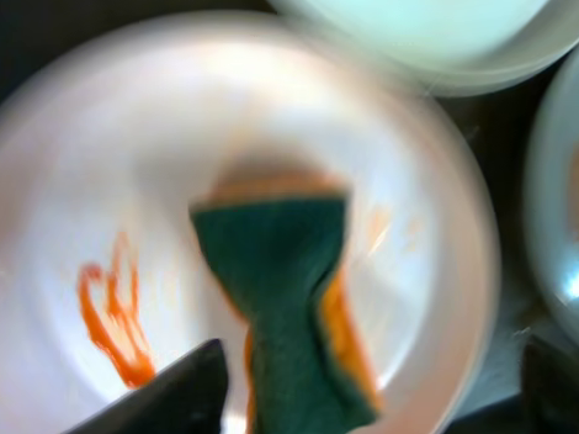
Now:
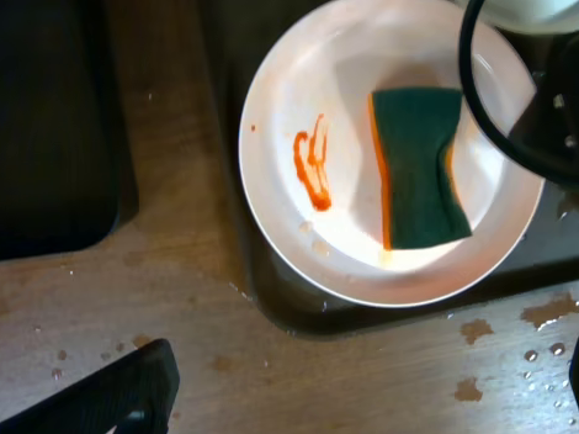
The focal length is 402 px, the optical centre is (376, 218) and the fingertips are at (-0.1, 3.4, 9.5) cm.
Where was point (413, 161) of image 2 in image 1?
[268, 318]
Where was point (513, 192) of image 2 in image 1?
[447, 318]
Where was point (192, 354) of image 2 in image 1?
out of view
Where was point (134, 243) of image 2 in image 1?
out of view
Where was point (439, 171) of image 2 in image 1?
[314, 325]
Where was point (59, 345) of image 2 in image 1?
out of view
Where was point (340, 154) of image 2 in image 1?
[164, 292]
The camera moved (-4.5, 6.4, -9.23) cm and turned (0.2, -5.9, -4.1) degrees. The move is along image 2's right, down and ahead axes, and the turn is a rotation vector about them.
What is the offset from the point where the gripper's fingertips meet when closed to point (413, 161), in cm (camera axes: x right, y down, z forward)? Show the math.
Match in image 1: (268, 318)
Lens distortion: small
With the camera's turn undone = (268, 318) rotated by (-0.2, 5.9, 4.1) degrees = (305, 311)
Shift in y = 311 - 161 = 150 px
Pixels from centre = 311 - 218 = 93 px
Depth = (focal length × move down - pixels from centre × move ahead) / shift = (402 × 6.4 - 93 × (-9.23)) / 150 = (2572.8 - (-858.39)) / 150 = 3431.19 / 150 = 22.9 cm
Right of the camera = (x - centre x) × depth / focal length = (413 - 376) × 22.9 / 402 = 2.1 cm
Down from the camera = (y - centre y) × depth / focal length = (161 - 218) × 22.9 / 402 = -3.2 cm
From the fingertips = (right, down, depth) - fingertips = (2.1, -3.2, 22.9) - (-0.1, 3.4, 9.5) = (2.2, -6.6, 13.4) cm
Would closing now pinch that exact spot? no
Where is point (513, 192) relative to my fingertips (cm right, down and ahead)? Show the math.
Match in image 1: (447, 318)
Lens distortion: small
With the camera's turn undone = (447, 318) rotated by (-0.2, 5.9, 4.1) degrees = (483, 328)
Shift in y = 328 - 192 = 136 px
Pixels from centre = 328 - 218 = 110 px
Depth = (focal length × move down - pixels from centre × move ahead) / shift = (402 × 6.4 - 110 × (-9.23)) / 136 = (2572.8 - (-1015.3)) / 136 = 3588.1 / 136 = 26.4 cm
Right of the camera = (x - centre x) × depth / focal length = (513 - 376) × 26.4 / 402 = 9.0 cm
Down from the camera = (y - centre y) × depth / focal length = (192 - 218) × 26.4 / 402 = -1.7 cm
From the fingertips = (right, down, depth) - fingertips = (9.0, -1.7, 26.4) - (-0.1, 3.4, 9.5) = (9.1, -5.1, 16.9) cm
Would closing now pinch that exact spot? no
